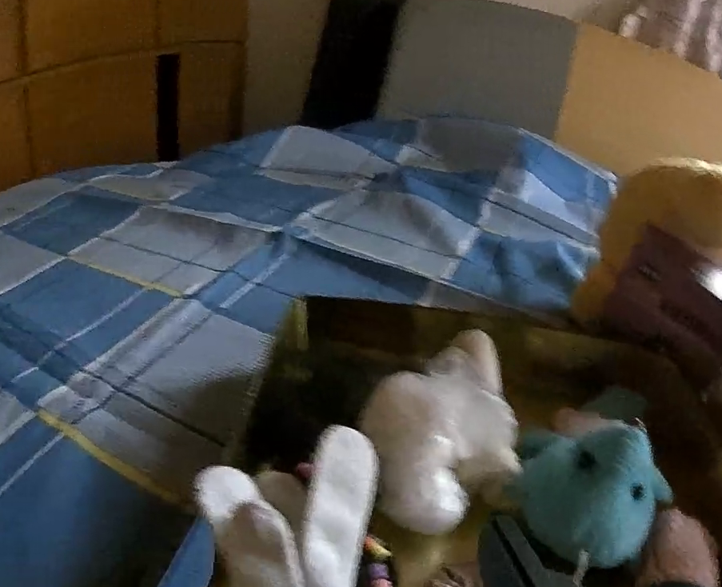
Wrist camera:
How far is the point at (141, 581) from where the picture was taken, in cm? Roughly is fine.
7 cm
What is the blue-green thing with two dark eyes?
It is a stuffed toy animal.
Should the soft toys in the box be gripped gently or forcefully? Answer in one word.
Gently
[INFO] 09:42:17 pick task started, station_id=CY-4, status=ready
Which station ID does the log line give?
Station CY-4
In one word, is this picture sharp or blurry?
Blurry
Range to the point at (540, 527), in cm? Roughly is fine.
20 cm
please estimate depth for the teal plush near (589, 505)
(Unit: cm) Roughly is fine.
19 cm
